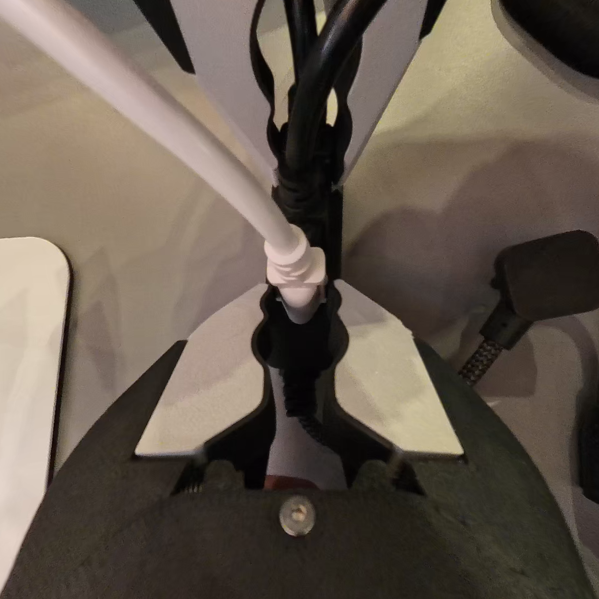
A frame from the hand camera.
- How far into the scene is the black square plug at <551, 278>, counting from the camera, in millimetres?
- 124 mm.
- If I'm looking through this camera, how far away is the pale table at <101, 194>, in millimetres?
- 194 mm.
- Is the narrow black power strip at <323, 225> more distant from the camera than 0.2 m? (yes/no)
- No.
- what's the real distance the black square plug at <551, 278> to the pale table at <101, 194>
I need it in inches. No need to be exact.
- 10 in.
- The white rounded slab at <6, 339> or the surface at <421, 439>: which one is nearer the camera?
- The surface at <421, 439>.
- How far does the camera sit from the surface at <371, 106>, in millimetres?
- 111 mm.
